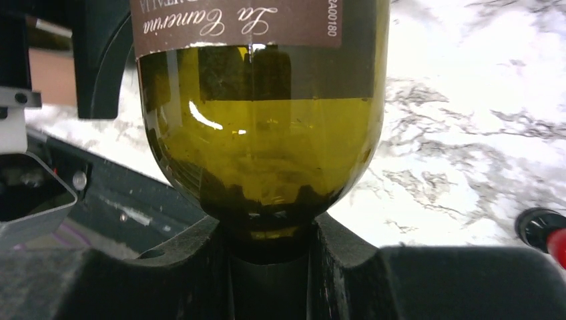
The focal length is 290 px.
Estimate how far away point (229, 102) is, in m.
0.07
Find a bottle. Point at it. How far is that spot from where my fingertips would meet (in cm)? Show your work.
Where the fingertips would meet: at (274, 198), depth ≈ 14.9 cm
Bottle: at (262, 76), depth ≈ 7.2 cm
Ahead = object depth − fingertip depth = 7.2 − 14.9 = -7.7 cm
Right of the fingertips ≈ 0.0 cm
Down from the fingertips ≈ -4.0 cm
Distance = √(ahead² + right² + down²) = √((-7.7)² + 0.0² + (-4.0)²) = 8.7 cm
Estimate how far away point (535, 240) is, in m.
0.27
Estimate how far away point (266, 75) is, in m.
0.07
